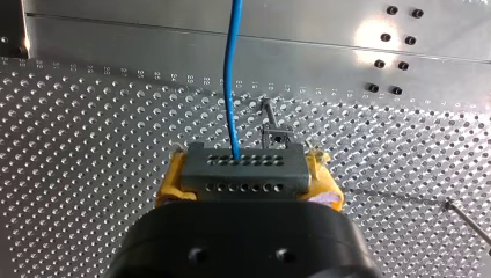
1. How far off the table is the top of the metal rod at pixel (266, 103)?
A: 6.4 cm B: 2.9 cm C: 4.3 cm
A: 6.4 cm
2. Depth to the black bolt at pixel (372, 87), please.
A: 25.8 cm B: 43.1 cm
B: 43.1 cm
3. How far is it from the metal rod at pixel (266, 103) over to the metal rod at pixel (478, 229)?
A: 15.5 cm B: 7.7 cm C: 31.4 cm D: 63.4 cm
C: 31.4 cm
